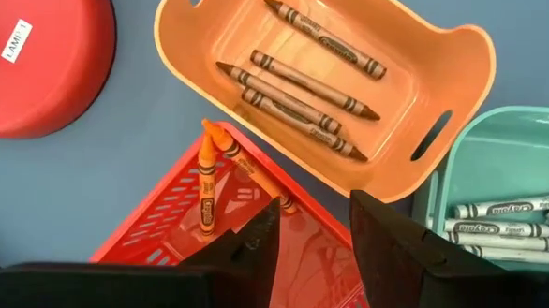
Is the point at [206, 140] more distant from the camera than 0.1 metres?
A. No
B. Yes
B
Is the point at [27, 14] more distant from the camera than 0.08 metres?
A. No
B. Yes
B
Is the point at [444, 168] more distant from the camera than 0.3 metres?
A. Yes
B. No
B
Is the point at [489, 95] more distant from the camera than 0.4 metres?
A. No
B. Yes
A
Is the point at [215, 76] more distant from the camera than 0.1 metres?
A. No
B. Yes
B
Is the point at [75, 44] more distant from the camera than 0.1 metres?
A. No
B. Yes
B
